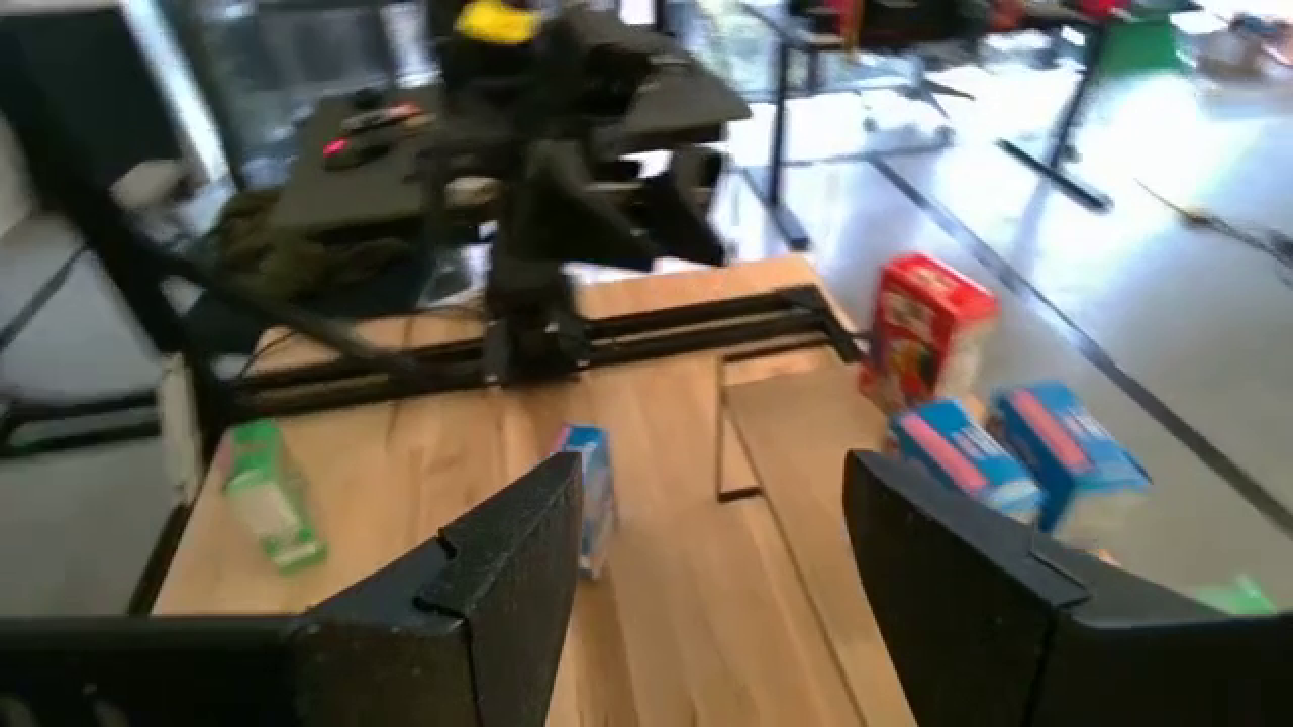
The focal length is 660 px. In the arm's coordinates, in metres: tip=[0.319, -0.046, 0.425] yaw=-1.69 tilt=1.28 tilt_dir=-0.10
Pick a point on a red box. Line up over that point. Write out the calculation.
Red box: at (936, 309)
Where the gripper would land: below the image
Error right in the image ≈ 0.166 m
Error up in the image ≈ 0.296 m
Image right, in the arm's axes = (cos(yaw), sin(yaw)) = (cos(-1.69), sin(-1.69)) = (-0.119, -0.993)
Image up, in the arm's axes = (-sin(yaw), cos(yaw)) = (0.993, -0.119)
Move = error right · image right + error up · image up = 0.166 · (-0.119, -0.993) + 0.296 · (0.993, -0.119) = (0.274, -0.200) m
New position = tip + move = (0.319, -0.046) + (0.274, -0.200) = (0.593, -0.246) m
Length of the move = √(0.274² + (-0.200)²) = 0.339 m
Lined up to begin with (within 0.02 m)? 0.339 ≥ 0.02, so no
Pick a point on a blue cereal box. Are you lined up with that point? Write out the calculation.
Blue cereal box: at (936, 441)
Where the gripper would land: below the image
Error right in the image ≈ 0.123 m
Error up in the image ≈ 0.167 m
Image right, in the arm's axes = (cos(yaw), sin(yaw)) = (cos(-1.69), sin(-1.69)) = (-0.119, -0.993)
Image up, in the arm's axes = (-sin(yaw), cos(yaw)) = (0.993, -0.119)
Move = error right · image right + error up · image up = 0.123 · (-0.119, -0.993) + 0.167 · (0.993, -0.119) = (0.151, -0.142) m
New position = tip + move = (0.319, -0.046) + (0.151, -0.142) = (0.470, -0.188) m
Length of the move = √(0.151² + (-0.142)²) = 0.207 m
Lined up (within 0.02 m)? 0.207 ≥ 0.02, so no
